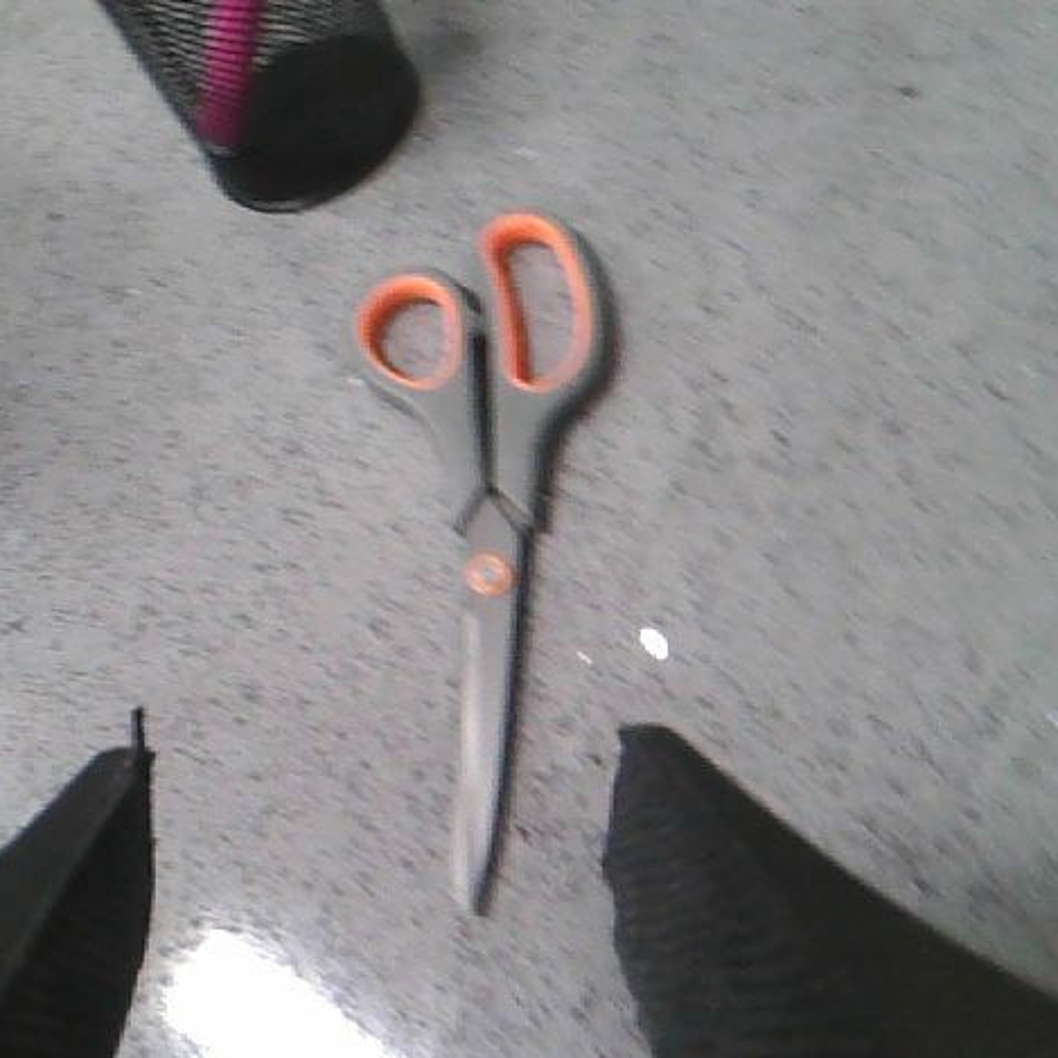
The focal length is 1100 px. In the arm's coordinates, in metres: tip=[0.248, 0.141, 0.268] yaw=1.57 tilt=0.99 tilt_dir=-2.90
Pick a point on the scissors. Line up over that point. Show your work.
Scissors: pixel (495, 411)
Going straight down, the gripper lands at: (643, 1027)
Gap right in the picture: about -0.012 m
Gap up in the picture: about 0.154 m
Picture right, in the arm's axes = (cos(yaw), sin(yaw)) = (cos(1.57), sin(1.57)) = (0.001, 1.000)
Picture up, in the arm's axes = (-sin(yaw), cos(yaw)) = (-1.000, 0.001)
Move = gap right * picture right + gap up * picture up = -0.012 * (0.001, 1.000) + 0.154 * (-1.000, 0.001) = (-0.154, -0.012) m
Target = tip + move = (0.248, 0.141) + (-0.154, -0.012) = (0.094, 0.129) m
Length of the move = sqrt((-0.154)^2 + (-0.012)^2) = 0.154 m
Lined up before moving (within 0.02 m)? 0.154 >= 0.02, so no
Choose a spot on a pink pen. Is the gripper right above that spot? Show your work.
Pink pen: pixel (224, 111)
Going straight down, the gripper lands at: (643, 1027)
Gap right in the picture: about -0.080 m
Gap up in the picture: about 0.270 m
Picture right, in the arm's axes = (cos(yaw), sin(yaw)) = (cos(1.57), sin(1.57)) = (0.001, 1.000)
Picture up, in the arm's axes = (-sin(yaw), cos(yaw)) = (-1.000, 0.001)
Move = gap right * picture right + gap up * picture up = -0.080 * (0.001, 1.000) + 0.270 * (-1.000, 0.001) = (-0.270, -0.080) m
Target = tip + move = (0.248, 0.141) + (-0.270, -0.080) = (-0.022, 0.061) m
Length of the move = sqrt((-0.270)^2 + (-0.080)^2) = 0.282 m
Lined up (within 0.02 m)? 0.282 >= 0.02, so no
